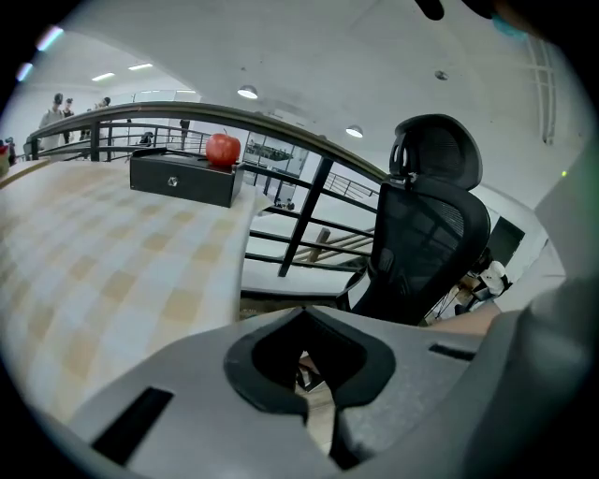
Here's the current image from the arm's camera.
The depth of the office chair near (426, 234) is 11.2 inches.
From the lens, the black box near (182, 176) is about 8.2 inches away.
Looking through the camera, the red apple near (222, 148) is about 9.6 inches away.
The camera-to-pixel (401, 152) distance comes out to 11.6 inches.
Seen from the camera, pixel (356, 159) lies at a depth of 25.6 inches.
